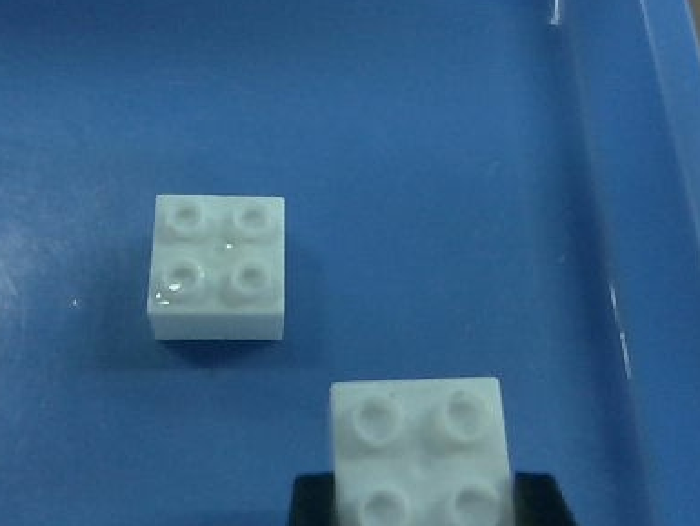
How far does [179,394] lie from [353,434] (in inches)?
2.91

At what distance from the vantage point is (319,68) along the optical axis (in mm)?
254

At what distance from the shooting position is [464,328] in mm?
223

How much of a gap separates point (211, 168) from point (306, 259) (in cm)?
3.8

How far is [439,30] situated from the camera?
0.26m

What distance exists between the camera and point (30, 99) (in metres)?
0.24

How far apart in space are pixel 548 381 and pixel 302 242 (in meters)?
0.07

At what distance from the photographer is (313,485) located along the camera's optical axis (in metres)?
0.15

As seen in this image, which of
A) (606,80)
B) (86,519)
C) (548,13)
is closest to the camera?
(86,519)

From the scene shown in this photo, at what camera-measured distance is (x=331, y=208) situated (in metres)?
0.23

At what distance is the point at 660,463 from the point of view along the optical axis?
20.9cm

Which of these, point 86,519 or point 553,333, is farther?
point 553,333

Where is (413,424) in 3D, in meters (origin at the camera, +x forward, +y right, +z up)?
(0.150, 0.011, -0.029)

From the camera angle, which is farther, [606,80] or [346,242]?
[606,80]

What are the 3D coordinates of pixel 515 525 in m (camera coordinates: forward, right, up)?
(0.140, 0.027, -0.043)

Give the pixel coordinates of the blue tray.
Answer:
(684, 148)

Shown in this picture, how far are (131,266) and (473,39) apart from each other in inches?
5.02

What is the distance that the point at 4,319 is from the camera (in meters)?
0.21
